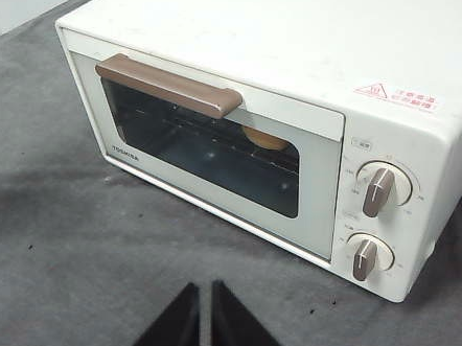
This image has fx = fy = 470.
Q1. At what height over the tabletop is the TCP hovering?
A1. about 27.8 cm

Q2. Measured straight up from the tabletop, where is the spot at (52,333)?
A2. about 0.0 cm

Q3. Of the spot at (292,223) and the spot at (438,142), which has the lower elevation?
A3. the spot at (292,223)

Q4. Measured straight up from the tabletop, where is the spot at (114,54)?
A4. about 18.7 cm

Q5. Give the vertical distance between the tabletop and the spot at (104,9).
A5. about 20.4 cm

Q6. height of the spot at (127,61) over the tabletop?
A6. about 19.0 cm

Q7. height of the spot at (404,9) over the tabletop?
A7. about 20.4 cm

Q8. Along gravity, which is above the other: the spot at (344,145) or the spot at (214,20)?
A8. the spot at (214,20)

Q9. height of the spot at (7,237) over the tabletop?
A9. about 0.0 cm

